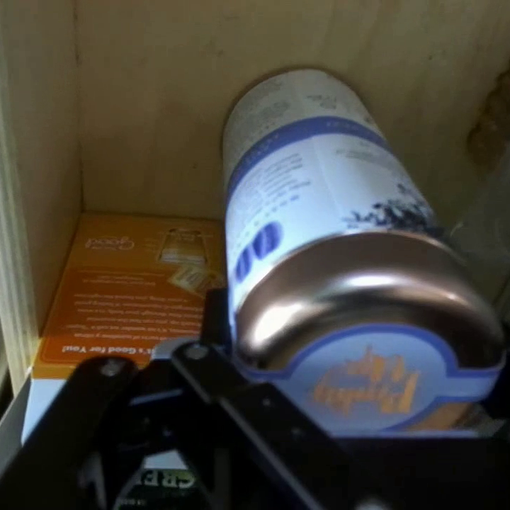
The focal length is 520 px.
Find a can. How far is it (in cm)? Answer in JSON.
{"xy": [367, 328], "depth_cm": 11.5}
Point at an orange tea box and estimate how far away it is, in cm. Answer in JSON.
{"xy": [144, 266], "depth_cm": 22.0}
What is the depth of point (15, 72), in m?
0.134
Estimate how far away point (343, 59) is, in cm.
21.5
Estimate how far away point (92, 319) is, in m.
0.191
